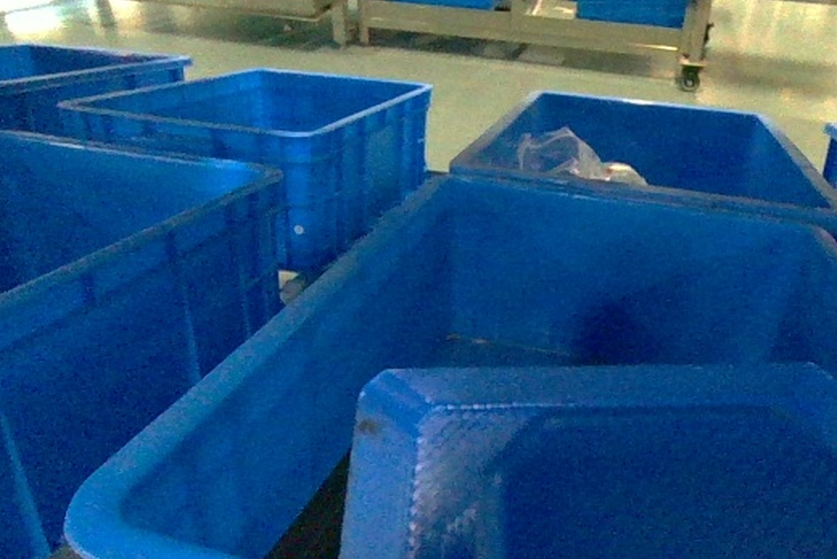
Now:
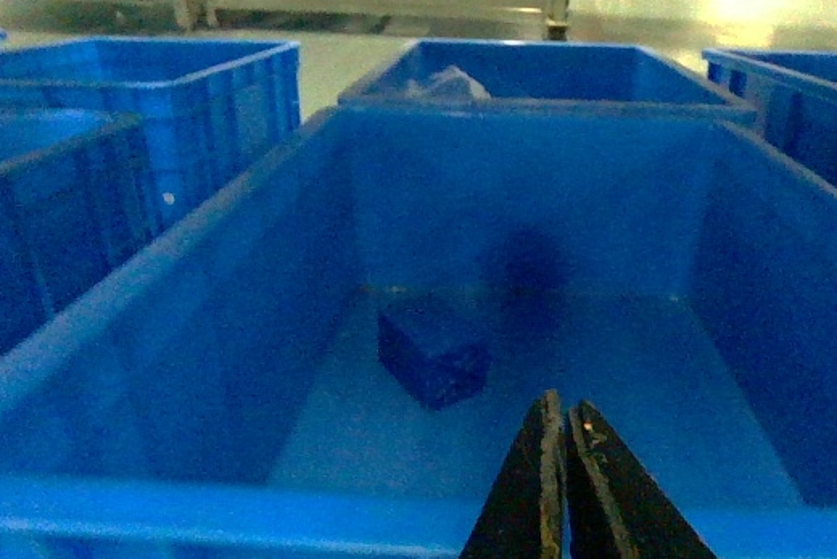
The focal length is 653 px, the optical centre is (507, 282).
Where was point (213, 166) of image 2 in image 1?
[340, 203]
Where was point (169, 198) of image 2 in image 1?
[299, 230]
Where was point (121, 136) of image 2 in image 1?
[264, 190]
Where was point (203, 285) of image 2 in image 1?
[304, 357]
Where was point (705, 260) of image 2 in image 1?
[779, 358]
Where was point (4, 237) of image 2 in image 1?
[164, 276]
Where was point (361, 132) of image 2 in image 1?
[466, 200]
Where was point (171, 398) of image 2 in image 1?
[266, 452]
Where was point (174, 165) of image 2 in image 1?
[307, 203]
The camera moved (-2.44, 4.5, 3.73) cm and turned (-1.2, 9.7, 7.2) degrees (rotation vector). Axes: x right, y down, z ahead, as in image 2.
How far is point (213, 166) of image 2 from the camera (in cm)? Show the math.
Same point in image 1: (340, 203)
Lens distortion: small
With the camera's turn undone = (340, 203) rotated by (1.2, -9.7, -7.2) degrees = (205, 214)
Parallax in y = 214 − 166 = 48 px
Pixels from centre = 214 − 282 = -68 px
Depth = (focal length × move down − pixels from centre × move ahead) / parallax = (653 × 4.5 − (-68) × 3.73) / 48 = (2938.5 − (-253.64)) / 48 = 3192.14 / 48 = 66.5 cm
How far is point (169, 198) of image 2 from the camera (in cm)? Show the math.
Same point in image 1: (299, 230)
Lens distortion: small
With the camera's turn undone = (299, 230) rotated by (1.2, -9.7, -7.2) degrees = (162, 248)
Parallax in y = 248 − 198 = 50 px
Pixels from centre = 248 − 282 = -34 px
Depth = (focal length × move down − pixels from centre × move ahead) / parallax = (653 × 4.5 − (-34) × 3.73) / 50 = (2938.5 − (-126.82)) / 50 = 3065.32 / 50 = 61.3 cm
